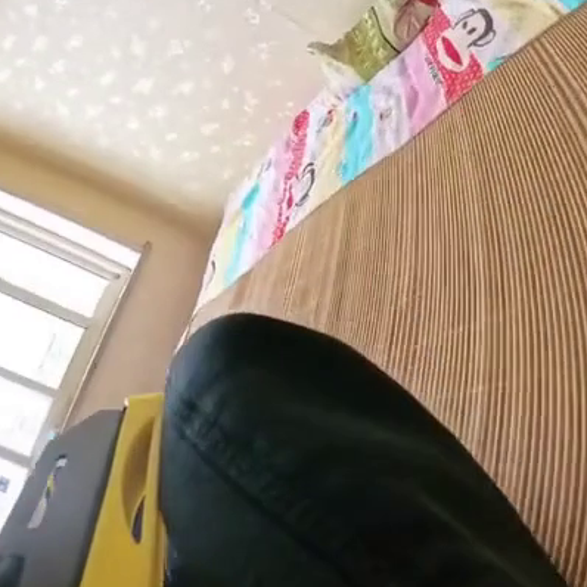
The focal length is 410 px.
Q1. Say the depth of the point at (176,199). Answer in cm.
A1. The point at (176,199) sits about 239.1 cm away.

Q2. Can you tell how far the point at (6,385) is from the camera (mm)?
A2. Maybe 1777 mm.

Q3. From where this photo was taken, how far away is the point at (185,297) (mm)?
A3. Roughly 2305 mm.

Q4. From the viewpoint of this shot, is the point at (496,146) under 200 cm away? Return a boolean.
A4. True

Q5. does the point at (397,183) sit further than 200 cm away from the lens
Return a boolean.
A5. False

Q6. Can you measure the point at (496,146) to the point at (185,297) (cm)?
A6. Approximately 192.4 cm.

